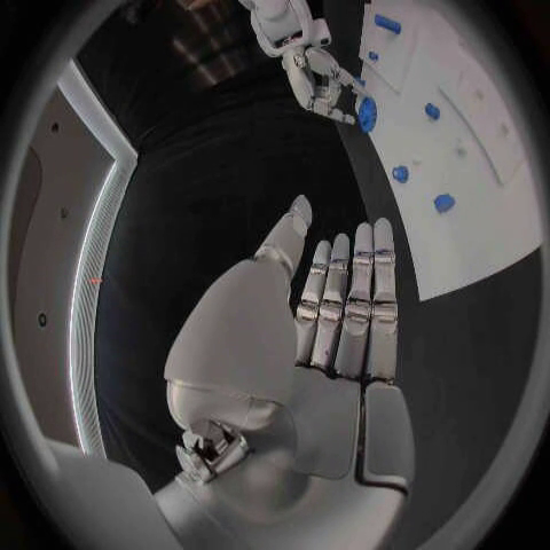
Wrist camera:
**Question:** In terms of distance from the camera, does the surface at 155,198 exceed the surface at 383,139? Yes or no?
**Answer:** yes

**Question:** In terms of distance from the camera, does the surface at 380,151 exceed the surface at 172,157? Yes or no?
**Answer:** no

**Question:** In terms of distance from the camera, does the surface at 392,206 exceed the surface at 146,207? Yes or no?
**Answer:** no

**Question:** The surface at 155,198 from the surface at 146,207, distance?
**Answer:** approximately 9.2 cm

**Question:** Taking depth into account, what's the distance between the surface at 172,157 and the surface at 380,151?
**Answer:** approximately 141.2 cm

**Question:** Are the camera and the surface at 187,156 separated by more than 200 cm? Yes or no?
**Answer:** no

